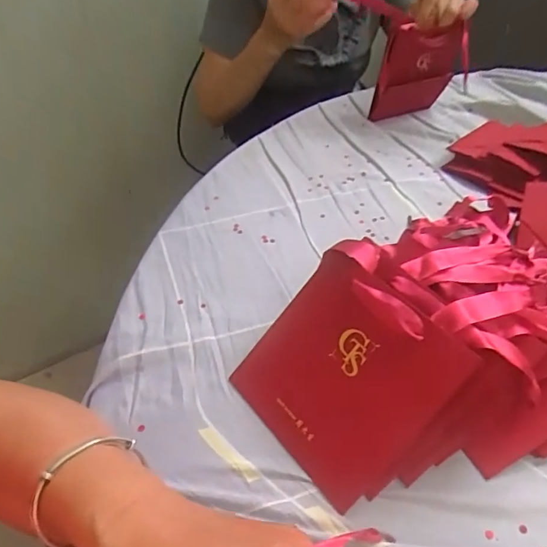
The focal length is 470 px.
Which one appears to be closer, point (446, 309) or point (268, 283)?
point (446, 309)

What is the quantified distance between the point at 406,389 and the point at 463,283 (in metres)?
0.105

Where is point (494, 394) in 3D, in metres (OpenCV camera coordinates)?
(0.155, 0.085, 0.312)

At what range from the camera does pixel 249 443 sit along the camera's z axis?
13.22 inches

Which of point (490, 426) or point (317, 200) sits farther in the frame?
point (317, 200)

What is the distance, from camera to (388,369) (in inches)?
12.14

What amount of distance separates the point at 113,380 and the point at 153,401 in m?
0.038

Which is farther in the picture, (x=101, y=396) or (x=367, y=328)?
(x=101, y=396)

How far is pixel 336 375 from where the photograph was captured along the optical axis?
0.326 m

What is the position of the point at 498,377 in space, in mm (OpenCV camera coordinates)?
(156, 72, 307)

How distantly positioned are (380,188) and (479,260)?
0.258 m

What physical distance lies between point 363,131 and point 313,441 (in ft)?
1.753

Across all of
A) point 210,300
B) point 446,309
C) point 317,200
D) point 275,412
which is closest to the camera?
point 446,309

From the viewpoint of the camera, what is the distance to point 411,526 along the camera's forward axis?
293 mm

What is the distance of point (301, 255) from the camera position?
0.503 m

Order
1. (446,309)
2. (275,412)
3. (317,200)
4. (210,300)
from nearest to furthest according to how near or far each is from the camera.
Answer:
1. (446,309)
2. (275,412)
3. (210,300)
4. (317,200)

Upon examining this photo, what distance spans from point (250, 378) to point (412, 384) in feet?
0.430

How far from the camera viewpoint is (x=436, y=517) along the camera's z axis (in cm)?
29.4

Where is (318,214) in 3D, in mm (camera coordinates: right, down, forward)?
(53, -68, 559)

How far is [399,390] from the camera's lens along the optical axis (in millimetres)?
303

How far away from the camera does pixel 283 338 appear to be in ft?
1.210

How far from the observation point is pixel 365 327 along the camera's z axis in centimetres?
32.1

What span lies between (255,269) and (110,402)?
19.0 centimetres
